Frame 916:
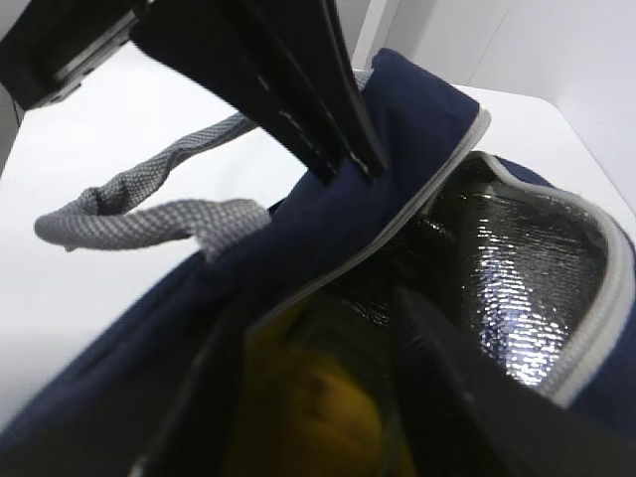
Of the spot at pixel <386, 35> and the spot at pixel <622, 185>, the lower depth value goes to the spot at pixel <622, 185>.
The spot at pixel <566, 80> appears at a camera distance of 640 mm.
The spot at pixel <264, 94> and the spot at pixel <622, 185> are 548 mm apart.
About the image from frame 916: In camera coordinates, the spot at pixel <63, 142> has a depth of 414 mm.
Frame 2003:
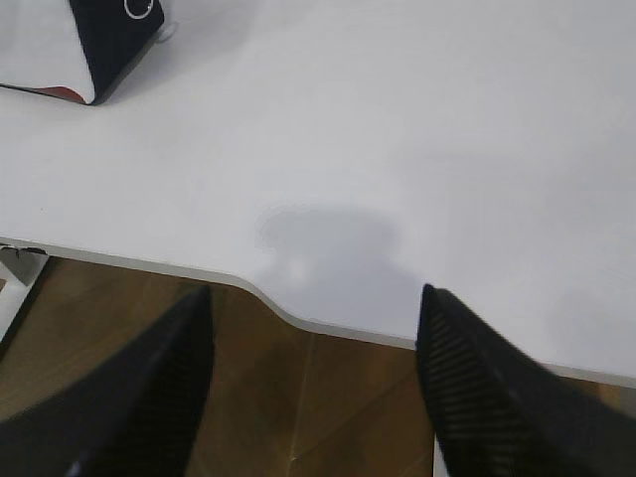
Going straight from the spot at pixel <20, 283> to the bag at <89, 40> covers 1029 mm.
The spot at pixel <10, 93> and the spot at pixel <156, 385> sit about 464 mm from each other.
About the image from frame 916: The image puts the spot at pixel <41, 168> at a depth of 389 mm.
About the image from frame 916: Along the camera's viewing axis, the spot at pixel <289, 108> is 137 mm out.
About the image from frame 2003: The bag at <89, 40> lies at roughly 398 mm from the camera.
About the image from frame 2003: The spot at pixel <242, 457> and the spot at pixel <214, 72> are 883 mm apart.
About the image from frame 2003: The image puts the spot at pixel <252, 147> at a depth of 418 mm.
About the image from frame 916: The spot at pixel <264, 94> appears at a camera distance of 134 mm.
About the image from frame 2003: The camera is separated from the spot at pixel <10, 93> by 444 mm.
